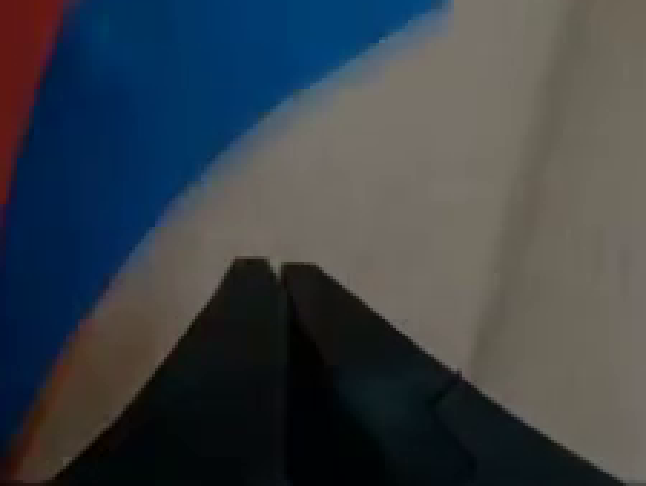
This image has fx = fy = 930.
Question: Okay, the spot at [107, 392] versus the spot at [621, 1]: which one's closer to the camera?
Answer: the spot at [107, 392]

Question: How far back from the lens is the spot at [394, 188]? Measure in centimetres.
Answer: about 15.1 centimetres

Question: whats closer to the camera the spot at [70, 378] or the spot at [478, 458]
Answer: the spot at [478, 458]

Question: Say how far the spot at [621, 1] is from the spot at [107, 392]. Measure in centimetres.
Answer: about 11.5 centimetres

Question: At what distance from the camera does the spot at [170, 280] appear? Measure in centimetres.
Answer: about 13.5 centimetres

